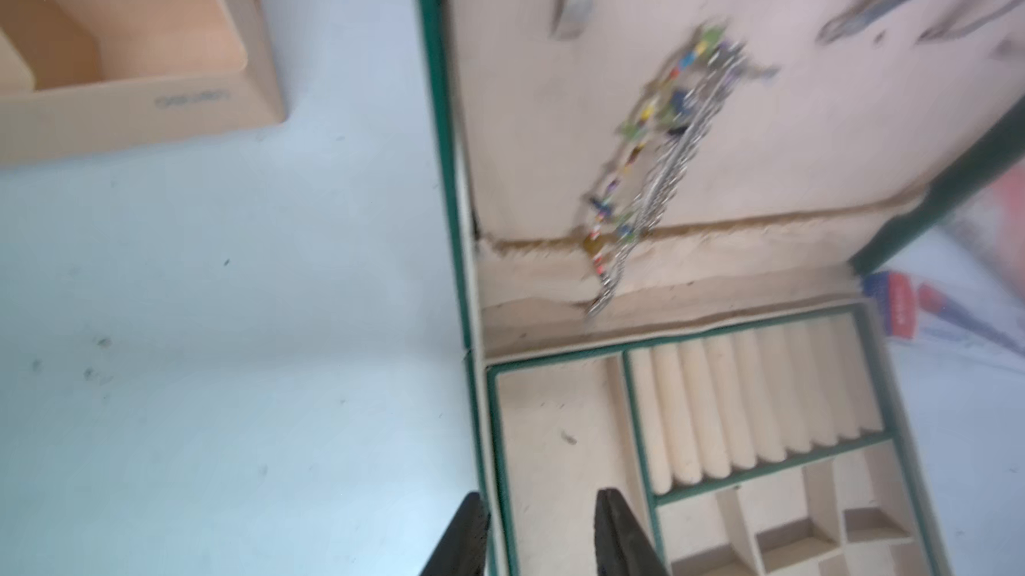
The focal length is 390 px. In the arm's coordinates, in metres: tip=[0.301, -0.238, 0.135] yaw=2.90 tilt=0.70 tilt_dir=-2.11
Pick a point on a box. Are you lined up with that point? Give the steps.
Box: at (135, 55)
Where the gripper would land if lowered vertically: (502, 448)
Gap right in the image ≈ -0.199 m
Gap up in the image ≈ 0.194 m
Image right, in the arm's axes = (cos(yaw), sin(yaw)) = (cos(2.90), sin(2.90)) = (-0.971, 0.239)
Image up, in the arm's axes = (-sin(yaw), cos(yaw)) = (-0.239, -0.971)
Move = gap right * image right + gap up * image up = -0.199 * (-0.971, 0.239) + 0.194 * (-0.239, -0.971) = (0.147, -0.236) m
New position = tip + move = (0.301, -0.238) + (0.147, -0.236) = (0.448, -0.474) m
Distance to move = sqrt(0.147^2 + (-0.236)^2) = 0.278 m
Lined up (within 0.02 m)? 0.278 >= 0.02, so no
